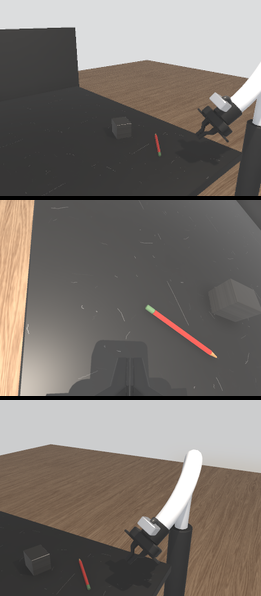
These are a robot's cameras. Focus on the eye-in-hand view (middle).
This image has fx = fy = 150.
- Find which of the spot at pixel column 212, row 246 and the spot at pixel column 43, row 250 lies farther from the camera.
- Looks like the spot at pixel column 212, row 246.
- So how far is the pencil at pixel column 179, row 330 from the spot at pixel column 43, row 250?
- About 23.8 cm.
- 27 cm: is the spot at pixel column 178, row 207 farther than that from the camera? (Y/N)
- Y
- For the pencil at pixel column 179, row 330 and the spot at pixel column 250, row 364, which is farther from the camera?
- The spot at pixel column 250, row 364 is the more distant one.
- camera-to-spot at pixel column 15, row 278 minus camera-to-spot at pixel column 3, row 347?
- 17.7 cm, approximately.
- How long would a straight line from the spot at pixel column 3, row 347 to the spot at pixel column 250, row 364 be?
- About 101.5 cm apart.
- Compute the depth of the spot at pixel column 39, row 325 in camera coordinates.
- 16.3 cm from the camera.
